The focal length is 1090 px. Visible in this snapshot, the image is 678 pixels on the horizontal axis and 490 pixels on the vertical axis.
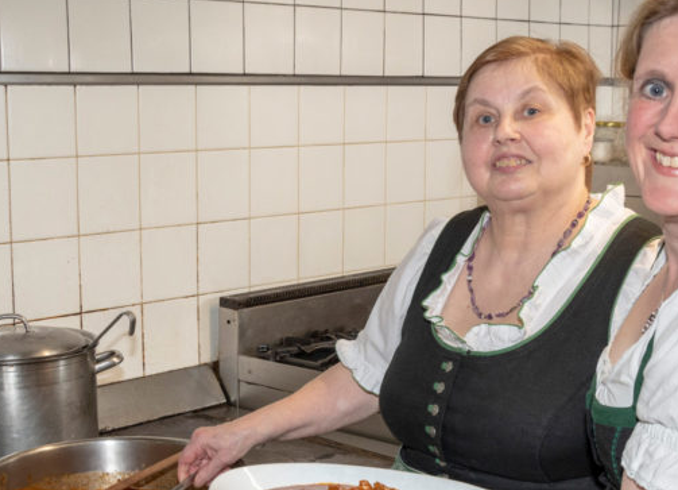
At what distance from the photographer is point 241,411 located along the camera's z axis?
2403mm

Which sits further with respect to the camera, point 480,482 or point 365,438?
point 365,438

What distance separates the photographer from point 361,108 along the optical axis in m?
2.76

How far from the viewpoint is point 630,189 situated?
316 centimetres

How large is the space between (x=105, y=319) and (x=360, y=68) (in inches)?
36.5

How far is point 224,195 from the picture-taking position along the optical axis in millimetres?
2457

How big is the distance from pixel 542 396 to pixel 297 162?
1318 mm

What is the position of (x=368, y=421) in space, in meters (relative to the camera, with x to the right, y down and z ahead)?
(0.06, 0.34, 2.12)

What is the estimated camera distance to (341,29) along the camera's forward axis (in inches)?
105

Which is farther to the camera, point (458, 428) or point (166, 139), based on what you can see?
point (166, 139)

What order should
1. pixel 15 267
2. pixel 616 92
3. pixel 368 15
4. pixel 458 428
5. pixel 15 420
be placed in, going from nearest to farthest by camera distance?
pixel 458 428, pixel 15 420, pixel 15 267, pixel 368 15, pixel 616 92

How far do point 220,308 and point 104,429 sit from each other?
0.39m

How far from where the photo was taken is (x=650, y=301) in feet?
3.92

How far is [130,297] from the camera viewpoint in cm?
230

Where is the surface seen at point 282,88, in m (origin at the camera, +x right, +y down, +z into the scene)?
(-0.13, -0.36, 2.55)

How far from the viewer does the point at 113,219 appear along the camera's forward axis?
2.26 metres

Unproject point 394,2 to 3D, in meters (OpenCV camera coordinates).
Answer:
(0.14, -0.62, 2.80)

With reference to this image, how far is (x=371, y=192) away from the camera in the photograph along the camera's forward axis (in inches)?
111

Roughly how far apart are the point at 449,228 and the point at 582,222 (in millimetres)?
231

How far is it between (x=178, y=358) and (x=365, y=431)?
0.50 metres

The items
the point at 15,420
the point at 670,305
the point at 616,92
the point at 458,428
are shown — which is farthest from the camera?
the point at 616,92

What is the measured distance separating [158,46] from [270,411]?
97cm

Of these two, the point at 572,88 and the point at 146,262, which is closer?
the point at 572,88
